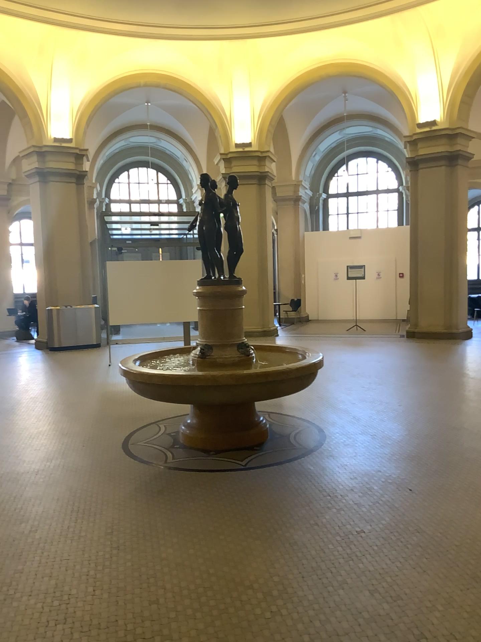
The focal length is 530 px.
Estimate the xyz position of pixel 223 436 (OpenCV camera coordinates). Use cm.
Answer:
(-15, 112, 485)

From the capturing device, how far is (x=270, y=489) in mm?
3869

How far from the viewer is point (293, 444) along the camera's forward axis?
4.84m

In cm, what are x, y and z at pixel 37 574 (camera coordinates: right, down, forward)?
(-108, 139, 283)

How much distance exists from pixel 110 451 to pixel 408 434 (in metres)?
2.72

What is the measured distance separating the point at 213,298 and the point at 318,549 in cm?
254

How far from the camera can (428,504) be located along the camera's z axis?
11.6 feet

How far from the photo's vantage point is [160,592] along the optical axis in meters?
2.64

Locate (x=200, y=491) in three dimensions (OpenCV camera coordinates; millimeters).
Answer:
(-283, 1286, 3850)

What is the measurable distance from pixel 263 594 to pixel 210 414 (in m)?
2.36

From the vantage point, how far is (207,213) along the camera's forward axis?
4.92 meters

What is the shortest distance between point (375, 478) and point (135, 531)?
5.94 feet

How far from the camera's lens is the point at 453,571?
275cm

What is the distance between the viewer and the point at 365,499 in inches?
144

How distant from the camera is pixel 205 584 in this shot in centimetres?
270

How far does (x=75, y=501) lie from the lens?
3.71 meters
